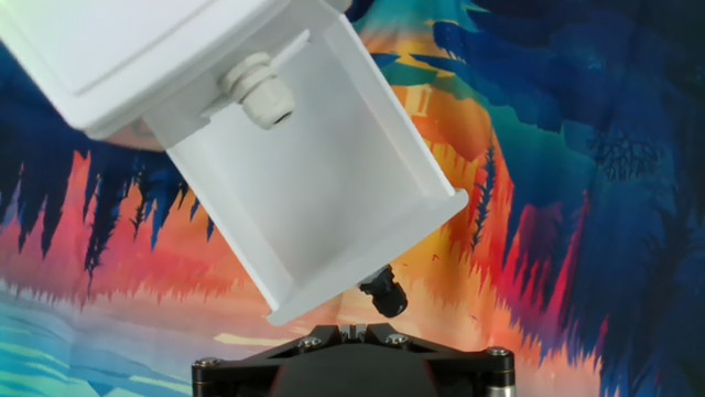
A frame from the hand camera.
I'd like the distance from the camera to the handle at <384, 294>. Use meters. 0.367 m.
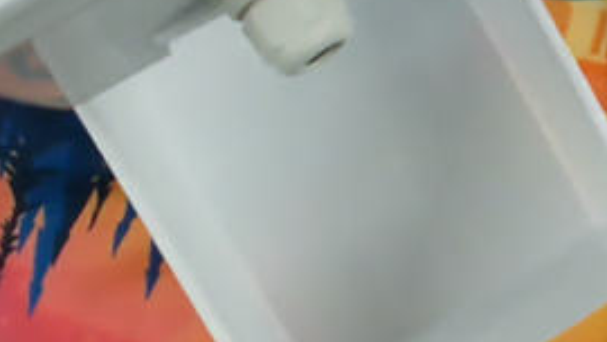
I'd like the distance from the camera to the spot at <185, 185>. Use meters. 0.431 m.
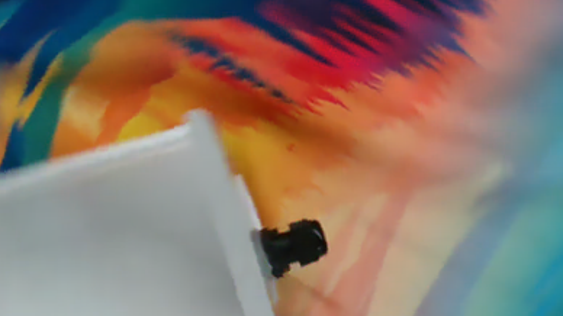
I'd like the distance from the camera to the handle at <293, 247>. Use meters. 0.361 m.
